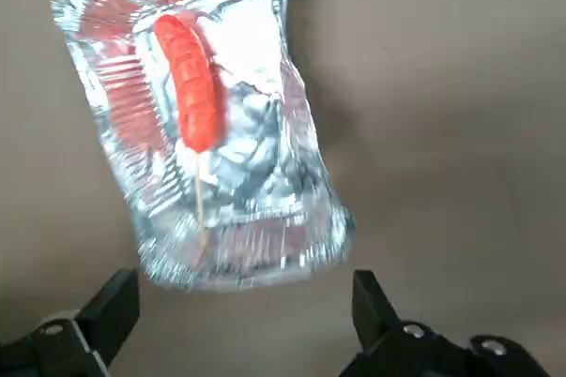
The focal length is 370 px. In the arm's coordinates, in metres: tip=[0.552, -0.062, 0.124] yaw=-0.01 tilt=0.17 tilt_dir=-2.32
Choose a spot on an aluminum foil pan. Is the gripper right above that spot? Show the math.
Aluminum foil pan: at (248, 209)
Where the gripper would land: (278, 183)
Offset right in the image ≈ -0.024 m
Offset up in the image ≈ -0.023 m
Image right, in the arm's axes = (cos(yaw), sin(yaw)) = (cos(-0.01), sin(-0.01)) = (1.000, -0.010)
Image up, in the arm's axes = (-sin(yaw), cos(yaw)) = (0.010, 1.000)
Move = offset right × image right + offset up × image up = -0.024 × (1.000, -0.010) + (-0.023) × (0.010, 1.000) = (-0.024, -0.023) m
Target = tip + move = (0.552, -0.062) + (-0.024, -0.023) = (0.528, -0.085) m
Length of the move = √((-0.024)² + (-0.023)²) = 0.033 m
Lined up (within 0.02 m)? 0.033 ≥ 0.02, so no
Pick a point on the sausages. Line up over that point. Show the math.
Sausages: at (191, 94)
Where the gripper would land: (278, 183)
Offset right in the image ≈ -0.062 m
Offset up in the image ≈ 0.066 m
Image right, in the arm's axes = (cos(yaw), sin(yaw)) = (cos(-0.01), sin(-0.01)) = (1.000, -0.010)
Image up, in the arm's axes = (-sin(yaw), cos(yaw)) = (0.010, 1.000)
Move = offset right × image right + offset up × image up = -0.062 × (1.000, -0.010) + 0.066 × (0.010, 1.000) = (-0.061, 0.067) m
Target = tip + move = (0.552, -0.062) + (-0.061, 0.067) = (0.491, 0.005) m
Length of the move = √((-0.061)² + 0.067²) = 0.091 m
Already lined up (within 0.02 m)? 0.091 ≥ 0.02, so no
